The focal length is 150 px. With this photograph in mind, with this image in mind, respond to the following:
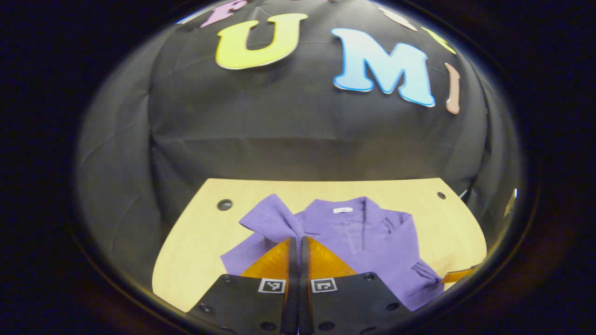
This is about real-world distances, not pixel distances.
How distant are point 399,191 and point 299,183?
1.315 ft

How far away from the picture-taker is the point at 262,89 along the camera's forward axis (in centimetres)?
38.0

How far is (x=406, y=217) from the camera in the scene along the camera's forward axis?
13.39 inches

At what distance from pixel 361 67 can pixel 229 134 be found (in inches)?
19.72

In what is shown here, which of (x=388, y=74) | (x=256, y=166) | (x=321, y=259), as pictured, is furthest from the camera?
(x=256, y=166)

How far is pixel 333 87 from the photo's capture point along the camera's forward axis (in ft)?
1.121

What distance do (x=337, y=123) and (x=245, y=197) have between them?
0.395 meters

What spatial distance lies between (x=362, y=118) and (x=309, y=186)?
31.7 cm

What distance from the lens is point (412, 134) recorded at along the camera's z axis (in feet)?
1.301

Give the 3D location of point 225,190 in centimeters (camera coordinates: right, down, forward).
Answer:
(-26.6, 8.0, 48.9)

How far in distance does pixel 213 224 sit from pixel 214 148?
13.28 inches

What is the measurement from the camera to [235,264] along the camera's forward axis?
0.798 feet

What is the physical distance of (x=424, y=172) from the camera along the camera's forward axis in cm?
51.3

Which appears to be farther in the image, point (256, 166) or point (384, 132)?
point (256, 166)

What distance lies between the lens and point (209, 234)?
0.316m

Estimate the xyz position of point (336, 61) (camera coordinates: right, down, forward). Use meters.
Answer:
(0.103, -0.340, 0.289)

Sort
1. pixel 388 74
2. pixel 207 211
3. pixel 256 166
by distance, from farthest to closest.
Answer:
pixel 256 166 > pixel 207 211 > pixel 388 74

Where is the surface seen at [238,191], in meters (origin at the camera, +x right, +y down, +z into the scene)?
(-0.212, 0.083, 0.487)

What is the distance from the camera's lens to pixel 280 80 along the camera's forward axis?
354mm

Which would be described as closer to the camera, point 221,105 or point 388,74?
point 388,74

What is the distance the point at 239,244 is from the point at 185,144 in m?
0.543

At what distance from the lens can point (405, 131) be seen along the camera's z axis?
39.4cm

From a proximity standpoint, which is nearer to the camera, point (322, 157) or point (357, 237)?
point (357, 237)
